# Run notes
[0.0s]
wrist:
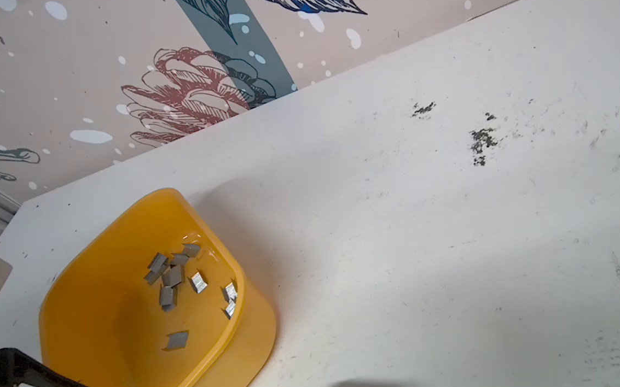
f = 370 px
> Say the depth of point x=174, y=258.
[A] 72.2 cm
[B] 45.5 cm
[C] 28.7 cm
B
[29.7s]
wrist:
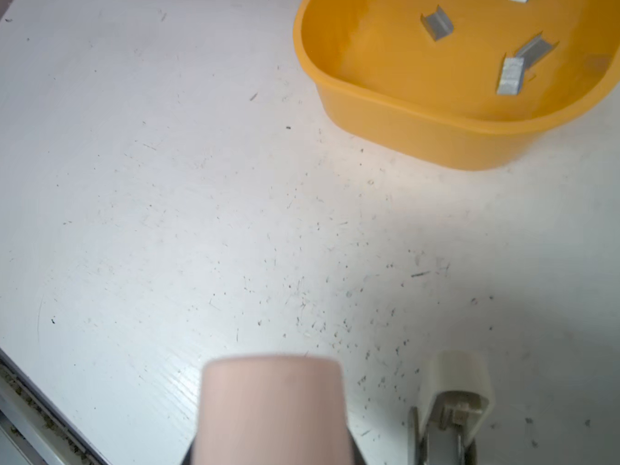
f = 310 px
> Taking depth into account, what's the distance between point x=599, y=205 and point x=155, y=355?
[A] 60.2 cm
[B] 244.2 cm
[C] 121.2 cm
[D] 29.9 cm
D
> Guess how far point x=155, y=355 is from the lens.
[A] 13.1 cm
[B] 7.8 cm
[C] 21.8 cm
C
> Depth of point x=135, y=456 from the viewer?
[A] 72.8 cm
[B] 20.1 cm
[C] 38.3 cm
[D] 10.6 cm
B
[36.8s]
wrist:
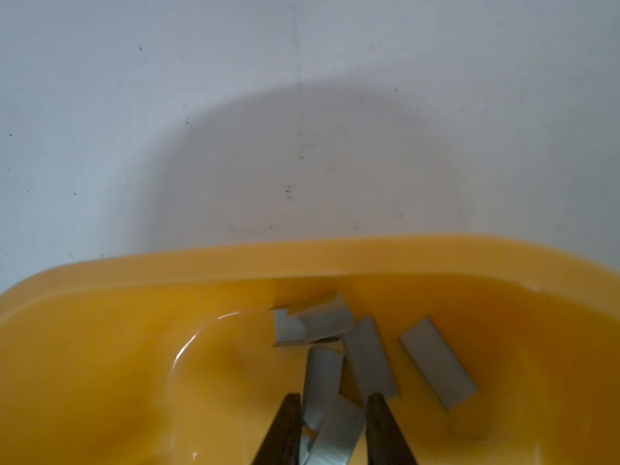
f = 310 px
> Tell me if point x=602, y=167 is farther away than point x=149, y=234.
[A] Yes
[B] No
B
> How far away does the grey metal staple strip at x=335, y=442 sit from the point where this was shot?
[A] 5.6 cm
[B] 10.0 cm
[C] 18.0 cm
B
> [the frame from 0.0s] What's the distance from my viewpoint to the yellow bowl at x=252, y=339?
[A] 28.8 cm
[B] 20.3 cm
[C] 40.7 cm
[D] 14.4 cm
A
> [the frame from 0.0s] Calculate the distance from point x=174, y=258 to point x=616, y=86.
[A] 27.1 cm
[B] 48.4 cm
B
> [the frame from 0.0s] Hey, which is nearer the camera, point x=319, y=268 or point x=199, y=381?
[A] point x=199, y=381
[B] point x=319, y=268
A
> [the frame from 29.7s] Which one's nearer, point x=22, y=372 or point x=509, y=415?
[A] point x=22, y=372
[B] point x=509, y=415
B
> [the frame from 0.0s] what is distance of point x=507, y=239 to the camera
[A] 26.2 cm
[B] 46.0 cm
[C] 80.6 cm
A
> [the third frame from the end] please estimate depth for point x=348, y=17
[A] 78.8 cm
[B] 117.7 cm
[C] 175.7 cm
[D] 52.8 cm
D
